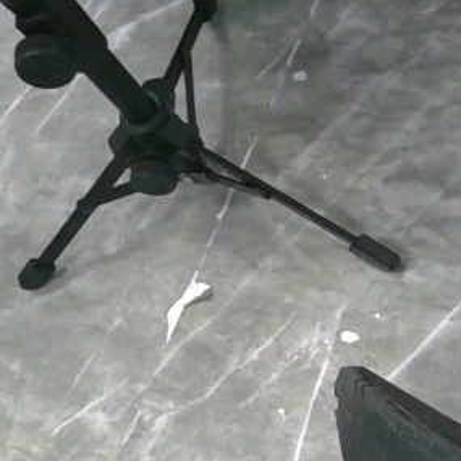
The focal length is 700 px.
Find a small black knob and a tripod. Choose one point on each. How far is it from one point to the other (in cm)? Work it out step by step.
Small black knob: at (44, 54), depth ≈ 23.6 cm
Tripod: at (164, 157), depth ≈ 31.9 cm
Gap across the image ≈ 4.6 cm
Depth gap = 31.9 - 23.6 = 8.3 cm
Distance = √(gap across the image² + depth gap²) = √(4.6² + 8.3²) = 9.5 cm
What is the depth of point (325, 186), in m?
0.344
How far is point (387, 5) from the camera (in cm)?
35.7
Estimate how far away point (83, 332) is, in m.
0.380
